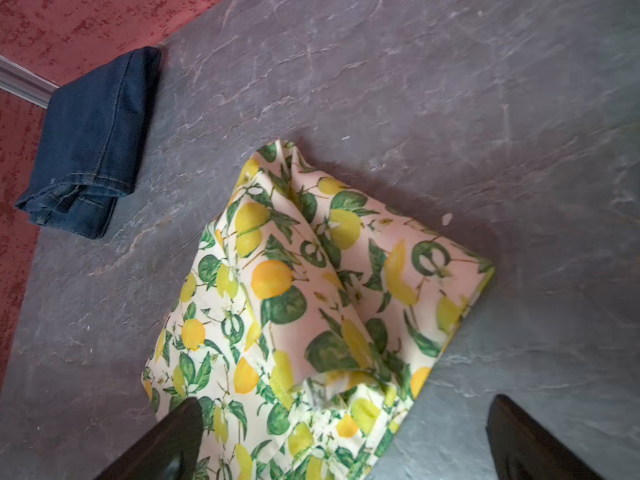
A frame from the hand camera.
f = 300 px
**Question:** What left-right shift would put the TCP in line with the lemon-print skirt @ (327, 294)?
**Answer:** 0.5 centimeters to the left.

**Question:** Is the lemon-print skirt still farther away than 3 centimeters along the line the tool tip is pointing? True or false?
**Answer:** True.

